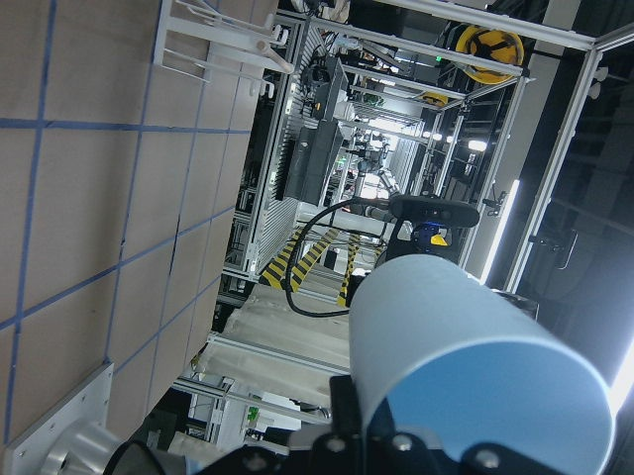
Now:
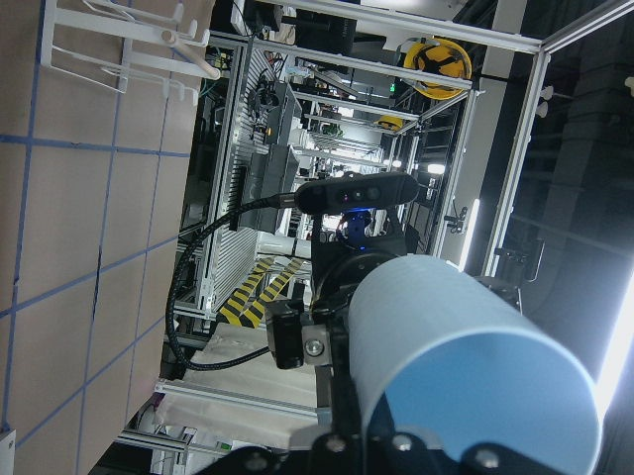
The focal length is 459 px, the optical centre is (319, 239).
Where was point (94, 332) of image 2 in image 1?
[169, 287]
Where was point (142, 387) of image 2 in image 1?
[198, 337]
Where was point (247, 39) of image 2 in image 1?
[304, 16]
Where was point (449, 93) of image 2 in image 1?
[498, 78]
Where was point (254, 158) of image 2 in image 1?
[302, 132]
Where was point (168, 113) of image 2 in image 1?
[237, 95]
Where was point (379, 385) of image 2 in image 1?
moved
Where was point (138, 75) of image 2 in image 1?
[220, 69]
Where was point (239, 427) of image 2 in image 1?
[272, 380]
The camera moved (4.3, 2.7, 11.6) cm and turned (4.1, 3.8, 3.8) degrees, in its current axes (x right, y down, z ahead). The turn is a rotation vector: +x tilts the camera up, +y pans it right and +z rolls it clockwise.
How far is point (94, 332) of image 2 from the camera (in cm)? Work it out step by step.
Match in image 1: (169, 287)
Lens distortion: small
Without the rotation = (169, 287) rotated by (-4.1, -3.8, -3.8) degrees = (137, 333)
Shift in x = 137 - 94 = 43 px
Pixels from centre = 137 - 319 = -182 px
Depth = (focal length · move right - pixels from centre · move ahead) / shift = (459 · 4.3 - (-182) · 11.6) / 43 = (1973.7 - (-2111.2)) / 43 = 4084.9 / 43 = 95.0 cm
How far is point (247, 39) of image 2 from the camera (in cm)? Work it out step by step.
Match in image 1: (304, 16)
Lens distortion: small
Without the rotation = (304, 16) rotated by (-4.1, -3.8, -3.8) degrees = (261, 57)
Shift in y = 57 - 39 = 18 px
Pixels from centre = 57 - 239 = -182 px
Depth = (focal length · move down - pixels from centre · move ahead) / shift = (459 · 2.7 - (-182) · 11.6) / 18 = (1239.3 - (-2111.2)) / 18 = 3350.5 / 18 = 186.1 cm
